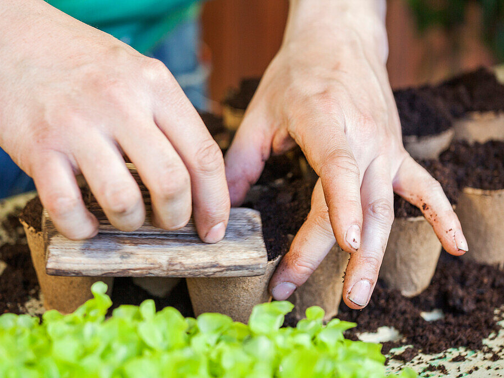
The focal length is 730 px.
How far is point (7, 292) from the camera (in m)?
0.497
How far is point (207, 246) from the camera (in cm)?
42.1
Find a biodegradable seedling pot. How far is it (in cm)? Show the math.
Pixel: (231, 293)
Edge pixels: (191, 301), (266, 286)
Size in the image = sqrt((266 - 191)^2 + (301 - 286)^2) = 76 px
Actual size: about 4.7 cm
Depth = focal length * actual size / size in the image = 730 * 4.7 / 76 = 45.1 cm
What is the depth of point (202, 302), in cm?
45.3
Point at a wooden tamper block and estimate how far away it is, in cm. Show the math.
Pixel: (157, 249)
Edge pixels: (46, 249), (264, 249)
Size in the image = 264 - 46 = 218 px
Actual size: about 12.2 cm
Depth = focal length * actual size / size in the image = 730 * 12.2 / 218 = 40.9 cm
